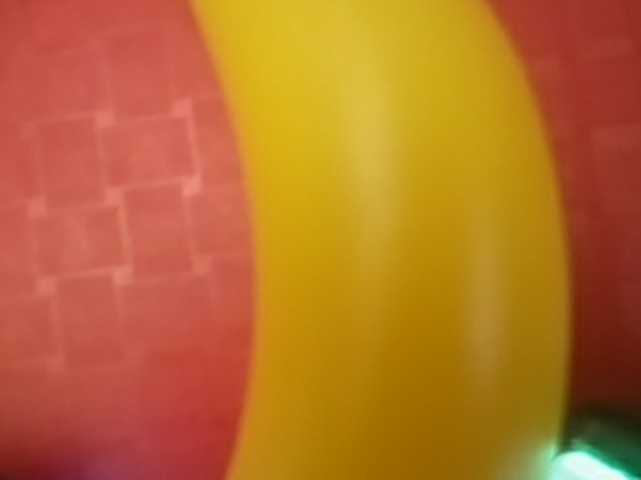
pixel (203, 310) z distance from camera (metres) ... 0.073
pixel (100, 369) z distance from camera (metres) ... 0.072
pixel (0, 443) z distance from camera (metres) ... 0.071
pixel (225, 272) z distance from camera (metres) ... 0.073
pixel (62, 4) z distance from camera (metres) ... 0.076
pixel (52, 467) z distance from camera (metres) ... 0.071
